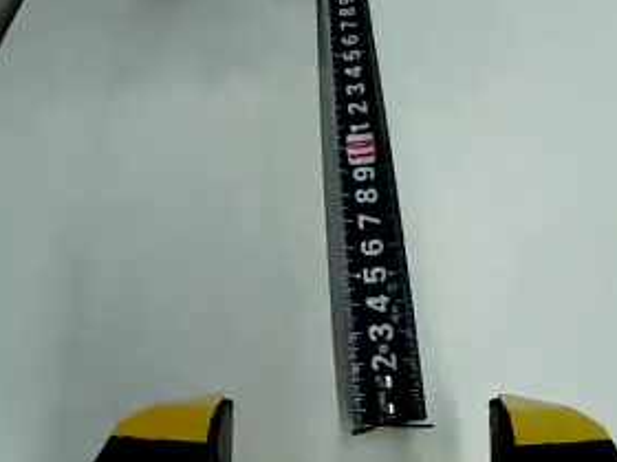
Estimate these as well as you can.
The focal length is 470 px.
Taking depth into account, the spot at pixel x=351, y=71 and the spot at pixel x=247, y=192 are 3 inches apart.
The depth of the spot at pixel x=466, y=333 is 6 inches.
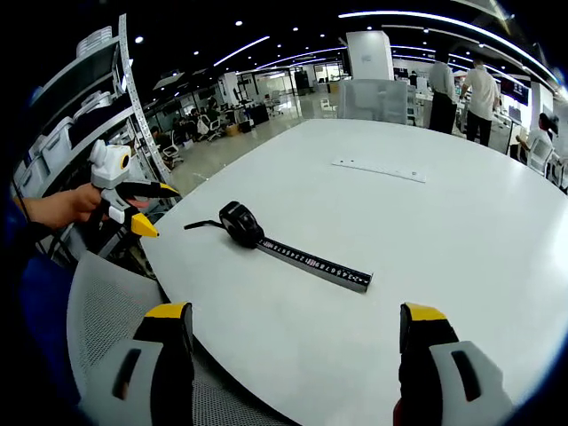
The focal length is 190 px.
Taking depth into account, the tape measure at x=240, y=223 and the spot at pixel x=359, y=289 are 9 inches apart.
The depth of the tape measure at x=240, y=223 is 14 inches.
